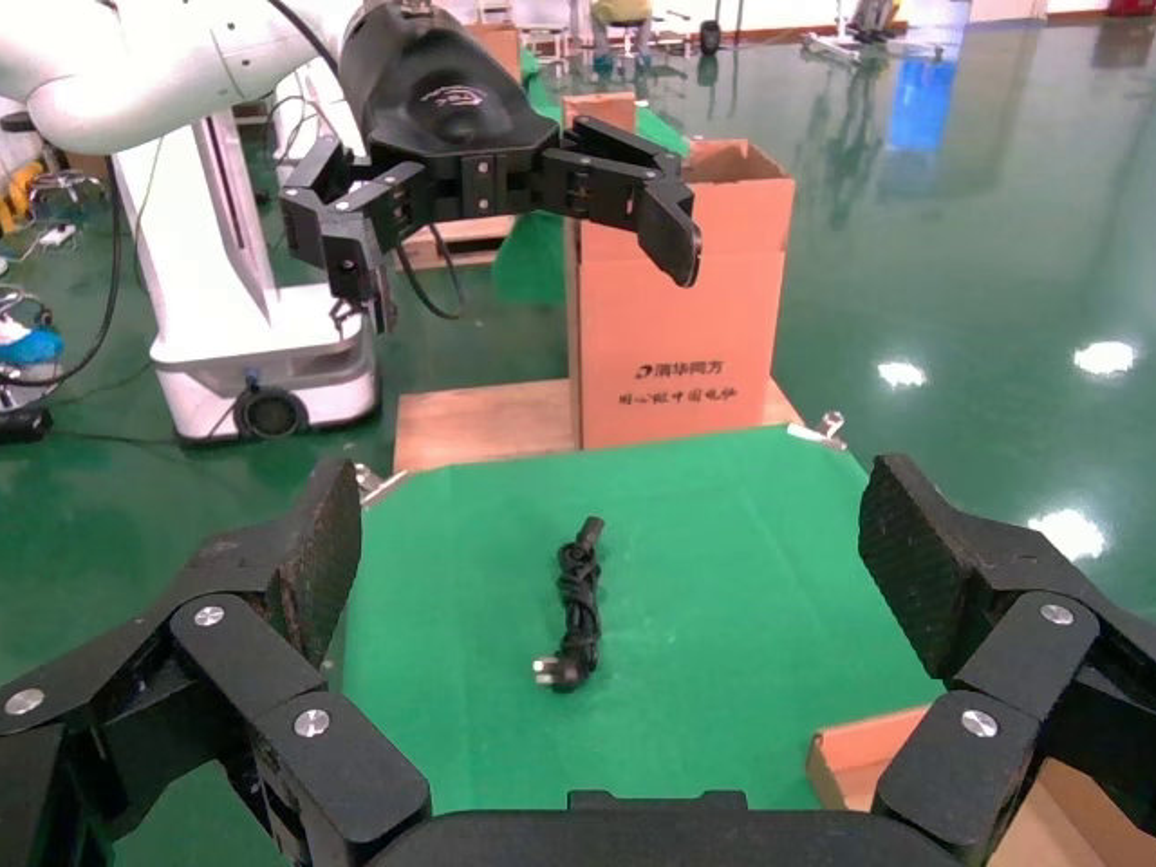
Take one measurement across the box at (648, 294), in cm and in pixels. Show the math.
True size: about 42.4 cm
Edge pixels: (571, 294), (779, 294)
Size in pixels = 779 - 571 = 208 px
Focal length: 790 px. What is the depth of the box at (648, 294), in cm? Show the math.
Distance = focal length * true size / size in pixels = 790 * 42.4 / 208 = 161.0 cm
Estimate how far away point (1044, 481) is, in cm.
191.8
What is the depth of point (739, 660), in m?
0.708
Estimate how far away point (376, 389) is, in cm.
248.5
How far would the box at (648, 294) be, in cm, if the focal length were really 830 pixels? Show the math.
Distance = focal length * true size / size in pixels = 830 * 42.4 / 208 = 169.2 cm
